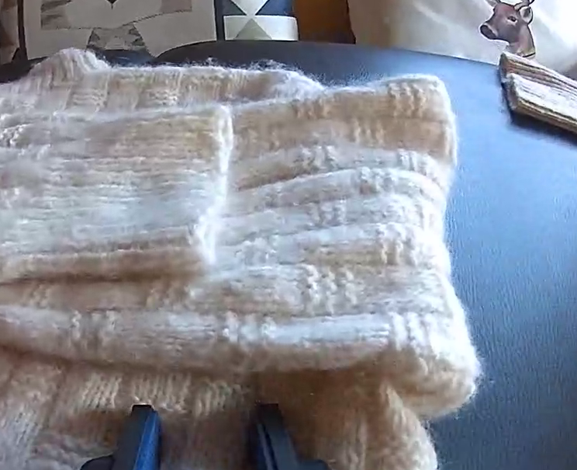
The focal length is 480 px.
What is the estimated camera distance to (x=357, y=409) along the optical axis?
0.107 metres

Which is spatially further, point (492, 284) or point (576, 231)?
point (576, 231)

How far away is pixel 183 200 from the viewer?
142mm

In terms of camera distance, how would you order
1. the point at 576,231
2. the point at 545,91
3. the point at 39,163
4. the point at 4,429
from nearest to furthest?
the point at 4,429 → the point at 39,163 → the point at 576,231 → the point at 545,91

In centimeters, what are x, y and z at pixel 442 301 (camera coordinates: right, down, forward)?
(3.9, 1.6, 11.6)

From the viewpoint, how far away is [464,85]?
1.038 ft

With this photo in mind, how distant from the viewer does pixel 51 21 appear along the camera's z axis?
2.110ft

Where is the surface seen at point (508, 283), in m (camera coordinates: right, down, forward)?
(0.090, 0.017, 0.180)

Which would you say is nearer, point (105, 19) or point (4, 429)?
point (4, 429)

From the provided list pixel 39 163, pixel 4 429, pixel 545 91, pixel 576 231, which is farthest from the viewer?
pixel 545 91

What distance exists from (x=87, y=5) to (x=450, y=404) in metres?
0.753

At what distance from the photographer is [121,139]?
16.9 centimetres

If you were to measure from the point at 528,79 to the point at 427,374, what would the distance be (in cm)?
29.2

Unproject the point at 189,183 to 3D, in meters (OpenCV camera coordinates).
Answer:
(-0.031, -0.017, 0.150)

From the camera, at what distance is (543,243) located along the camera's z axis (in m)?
0.199

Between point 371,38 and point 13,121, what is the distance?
0.604m

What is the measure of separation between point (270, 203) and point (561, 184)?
187 mm

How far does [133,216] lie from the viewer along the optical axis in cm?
13.8

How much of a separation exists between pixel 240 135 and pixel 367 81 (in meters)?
0.163

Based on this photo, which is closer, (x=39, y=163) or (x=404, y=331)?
(x=404, y=331)

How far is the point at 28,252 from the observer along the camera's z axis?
0.127 meters

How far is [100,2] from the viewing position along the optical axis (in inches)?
25.25
